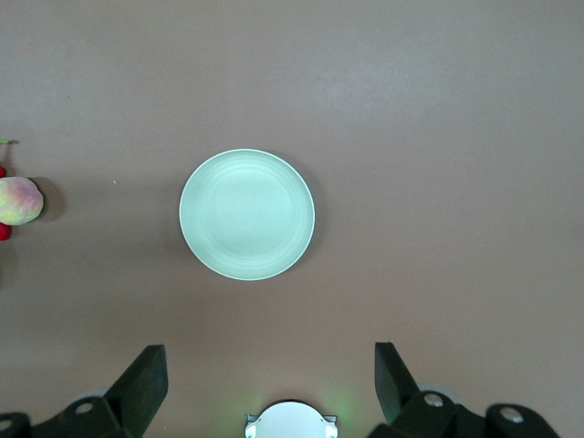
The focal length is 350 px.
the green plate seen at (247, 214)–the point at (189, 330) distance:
26.3 centimetres.
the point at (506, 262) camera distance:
62.4 centimetres.
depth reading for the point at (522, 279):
63.2 centimetres.
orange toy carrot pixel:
Can't see any orange toy carrot.
